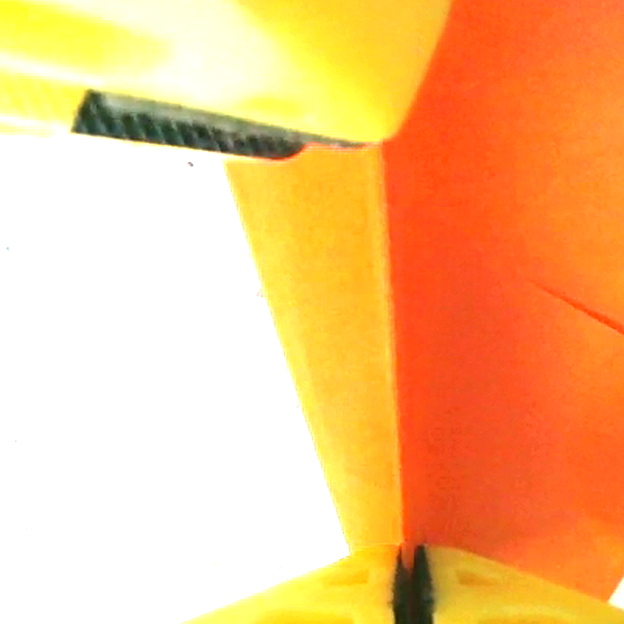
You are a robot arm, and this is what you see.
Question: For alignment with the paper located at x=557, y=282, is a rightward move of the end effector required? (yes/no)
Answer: Yes

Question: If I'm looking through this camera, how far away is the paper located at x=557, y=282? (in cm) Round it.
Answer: 10 centimetres

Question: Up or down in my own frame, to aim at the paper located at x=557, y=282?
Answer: Up

